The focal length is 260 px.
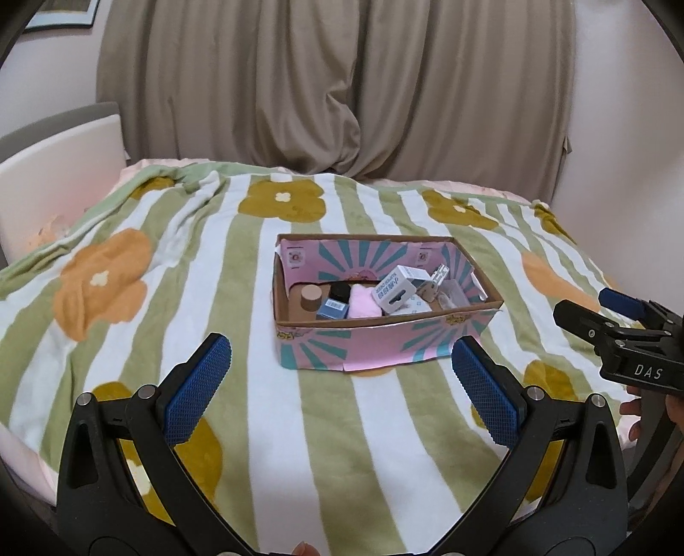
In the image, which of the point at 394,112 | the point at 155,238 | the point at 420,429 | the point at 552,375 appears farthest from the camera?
the point at 394,112

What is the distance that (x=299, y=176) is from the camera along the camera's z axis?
0.846m

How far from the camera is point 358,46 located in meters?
0.716

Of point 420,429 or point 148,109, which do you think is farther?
point 148,109

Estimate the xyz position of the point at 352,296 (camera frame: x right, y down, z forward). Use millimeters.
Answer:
(16, 54, 397)

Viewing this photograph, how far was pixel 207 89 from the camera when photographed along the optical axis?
2.476 feet

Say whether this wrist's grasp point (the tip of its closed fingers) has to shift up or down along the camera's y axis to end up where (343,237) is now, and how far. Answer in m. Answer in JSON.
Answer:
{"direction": "up", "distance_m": 0.072}

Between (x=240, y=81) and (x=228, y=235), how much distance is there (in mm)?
681

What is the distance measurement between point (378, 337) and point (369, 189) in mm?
643

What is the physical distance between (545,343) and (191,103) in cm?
133.9

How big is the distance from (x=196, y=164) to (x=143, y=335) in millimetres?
675

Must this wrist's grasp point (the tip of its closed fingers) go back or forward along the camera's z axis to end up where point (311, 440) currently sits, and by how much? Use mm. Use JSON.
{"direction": "forward", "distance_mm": 124}

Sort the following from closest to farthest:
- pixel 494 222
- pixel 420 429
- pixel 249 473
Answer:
pixel 249 473
pixel 420 429
pixel 494 222

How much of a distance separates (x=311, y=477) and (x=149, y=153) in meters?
1.268

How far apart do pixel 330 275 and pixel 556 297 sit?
0.519m

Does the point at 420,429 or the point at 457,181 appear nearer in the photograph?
the point at 420,429

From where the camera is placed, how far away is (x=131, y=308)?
359 mm

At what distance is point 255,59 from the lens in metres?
0.717

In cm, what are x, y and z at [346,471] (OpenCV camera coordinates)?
(0.5, 23.5, 22.4)

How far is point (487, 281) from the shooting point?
370 millimetres

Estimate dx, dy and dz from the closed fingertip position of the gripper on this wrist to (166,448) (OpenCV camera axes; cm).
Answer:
(-4.5, 1.3, -8.8)

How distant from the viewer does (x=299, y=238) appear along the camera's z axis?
406 millimetres

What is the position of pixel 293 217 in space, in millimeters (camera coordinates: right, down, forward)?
(-125, -112, 660)

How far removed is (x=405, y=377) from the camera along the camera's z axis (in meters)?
0.339

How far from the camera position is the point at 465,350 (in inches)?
3.83

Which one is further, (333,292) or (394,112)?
(394,112)

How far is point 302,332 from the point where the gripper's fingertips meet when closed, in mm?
162
